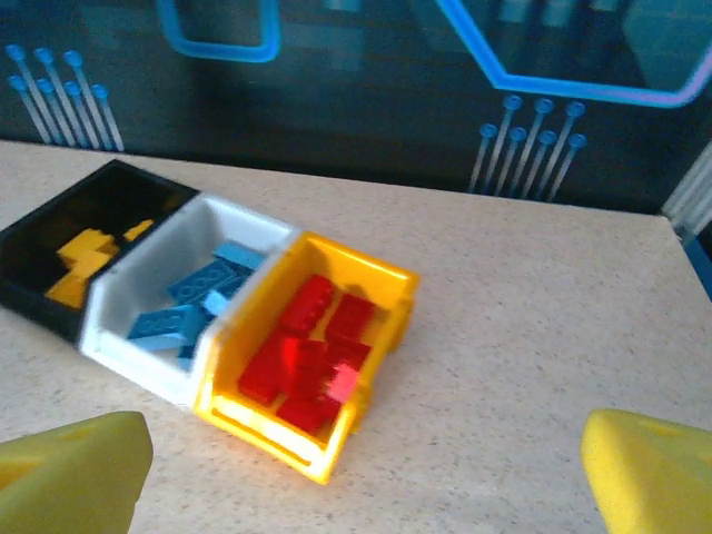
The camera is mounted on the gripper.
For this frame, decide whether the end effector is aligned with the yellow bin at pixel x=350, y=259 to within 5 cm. No
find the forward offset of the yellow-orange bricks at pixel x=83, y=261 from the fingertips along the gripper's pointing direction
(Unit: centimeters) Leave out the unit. 31.2
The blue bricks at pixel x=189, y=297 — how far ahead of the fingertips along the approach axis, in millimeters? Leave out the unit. 298
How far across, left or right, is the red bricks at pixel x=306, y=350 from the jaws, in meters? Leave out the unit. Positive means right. -0.045
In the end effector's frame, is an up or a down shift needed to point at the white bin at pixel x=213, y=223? down
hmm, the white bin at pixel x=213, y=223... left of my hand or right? left
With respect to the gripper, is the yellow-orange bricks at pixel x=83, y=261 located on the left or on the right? left
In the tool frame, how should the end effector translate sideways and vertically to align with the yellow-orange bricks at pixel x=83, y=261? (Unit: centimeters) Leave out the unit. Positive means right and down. (-26.9, 10.6)
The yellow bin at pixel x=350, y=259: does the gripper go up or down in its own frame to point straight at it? down
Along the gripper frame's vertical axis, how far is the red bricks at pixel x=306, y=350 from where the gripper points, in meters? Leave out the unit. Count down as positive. 0.150
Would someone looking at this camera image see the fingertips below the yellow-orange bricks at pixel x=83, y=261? Yes
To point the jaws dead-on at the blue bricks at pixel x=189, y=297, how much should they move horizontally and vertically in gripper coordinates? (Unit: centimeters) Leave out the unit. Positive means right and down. (-16.6, 13.7)
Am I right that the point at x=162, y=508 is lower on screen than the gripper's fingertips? Yes
